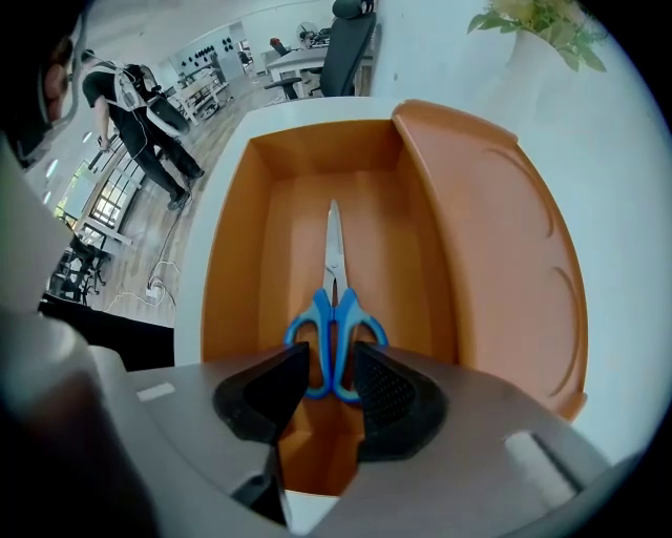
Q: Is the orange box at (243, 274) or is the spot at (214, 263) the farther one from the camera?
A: Farther: the orange box at (243, 274)
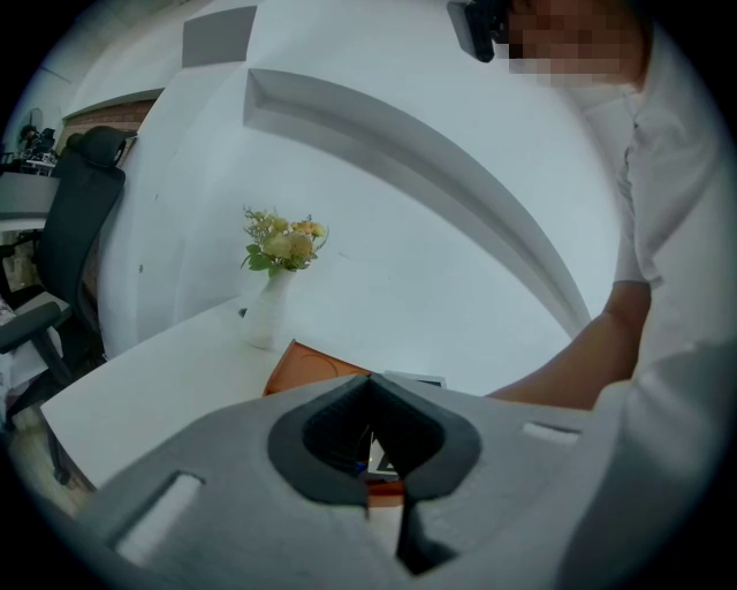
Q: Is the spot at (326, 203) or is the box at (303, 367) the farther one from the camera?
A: Farther: the spot at (326, 203)
